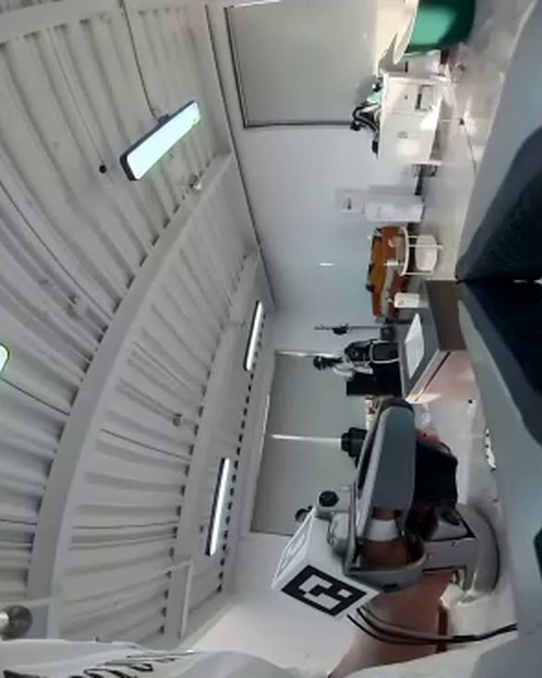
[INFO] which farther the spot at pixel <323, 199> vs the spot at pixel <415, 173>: The spot at pixel <323, 199>.
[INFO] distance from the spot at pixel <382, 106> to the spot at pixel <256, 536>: 6.7 m.
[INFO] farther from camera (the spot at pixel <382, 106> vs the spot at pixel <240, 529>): The spot at pixel <240, 529>.
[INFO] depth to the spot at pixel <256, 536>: 4.8 m.
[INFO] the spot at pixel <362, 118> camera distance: 2.5 m.
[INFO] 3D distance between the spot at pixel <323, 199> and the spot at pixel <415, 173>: 1.5 m.
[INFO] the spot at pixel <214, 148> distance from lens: 3.3 m.
